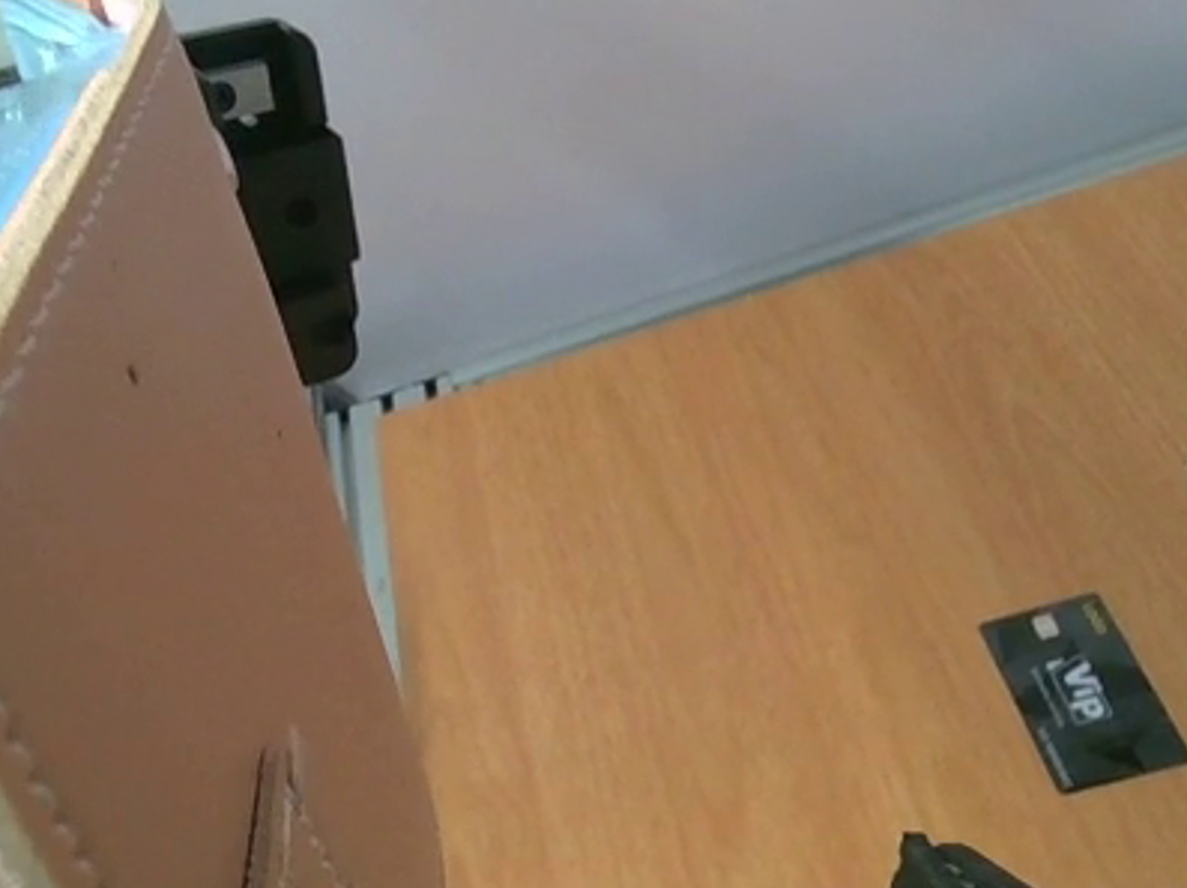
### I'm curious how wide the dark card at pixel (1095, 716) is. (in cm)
5.4

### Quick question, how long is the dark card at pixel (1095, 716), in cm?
7.8

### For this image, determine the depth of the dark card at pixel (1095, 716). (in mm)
482

